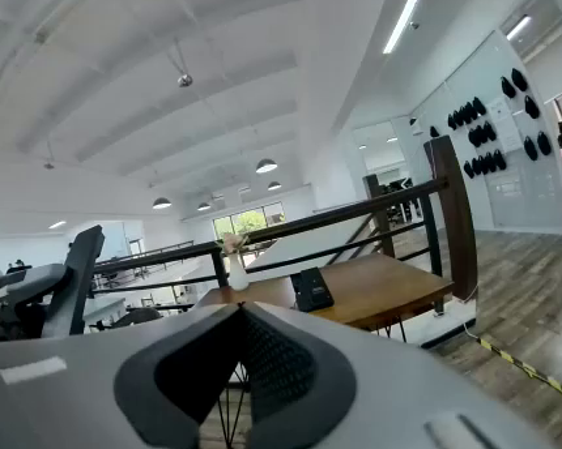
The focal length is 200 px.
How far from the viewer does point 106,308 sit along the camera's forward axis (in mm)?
1068

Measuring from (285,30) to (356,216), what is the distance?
3.38m

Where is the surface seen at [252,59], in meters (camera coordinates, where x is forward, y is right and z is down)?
(2.930, -0.389, -3.025)

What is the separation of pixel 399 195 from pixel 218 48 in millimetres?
3391

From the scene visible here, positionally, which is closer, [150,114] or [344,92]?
[344,92]

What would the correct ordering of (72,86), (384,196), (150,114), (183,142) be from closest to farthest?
(384,196)
(72,86)
(150,114)
(183,142)

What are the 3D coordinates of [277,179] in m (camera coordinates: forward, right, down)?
(6.846, -0.091, -1.573)

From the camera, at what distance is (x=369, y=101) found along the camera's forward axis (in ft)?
11.38

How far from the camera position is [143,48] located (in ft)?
5.99

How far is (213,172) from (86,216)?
4.16 m

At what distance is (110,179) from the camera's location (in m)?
4.39

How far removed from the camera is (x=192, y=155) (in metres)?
5.32

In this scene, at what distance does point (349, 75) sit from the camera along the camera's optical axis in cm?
194.6

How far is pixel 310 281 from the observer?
2.630 feet

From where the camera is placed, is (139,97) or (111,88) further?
(139,97)

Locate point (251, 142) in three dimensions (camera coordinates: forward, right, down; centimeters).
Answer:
(570.2, -84.4, -249.9)

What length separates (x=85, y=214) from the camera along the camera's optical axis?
142.35 inches

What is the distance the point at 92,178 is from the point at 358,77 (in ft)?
21.03

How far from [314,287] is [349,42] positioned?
91.75 inches

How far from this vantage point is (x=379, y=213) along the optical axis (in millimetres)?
2694

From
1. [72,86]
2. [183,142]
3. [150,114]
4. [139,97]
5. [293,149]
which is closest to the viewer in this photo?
[72,86]

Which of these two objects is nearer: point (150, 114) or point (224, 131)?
point (150, 114)

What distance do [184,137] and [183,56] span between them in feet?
7.97
